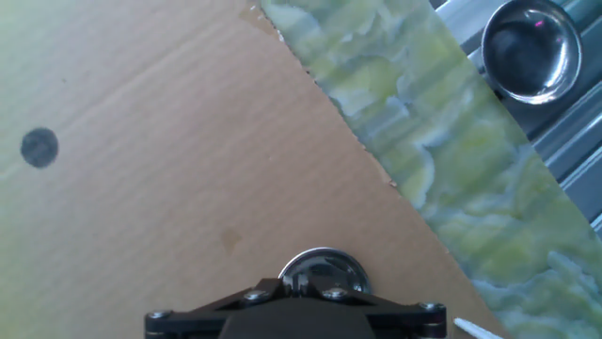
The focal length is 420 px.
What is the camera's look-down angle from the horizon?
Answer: 83°.
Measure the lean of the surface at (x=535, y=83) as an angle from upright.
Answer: 86°.
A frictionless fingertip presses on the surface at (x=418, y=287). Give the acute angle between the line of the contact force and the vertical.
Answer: 0°.
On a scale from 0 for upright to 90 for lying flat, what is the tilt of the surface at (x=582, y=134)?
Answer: 88°.
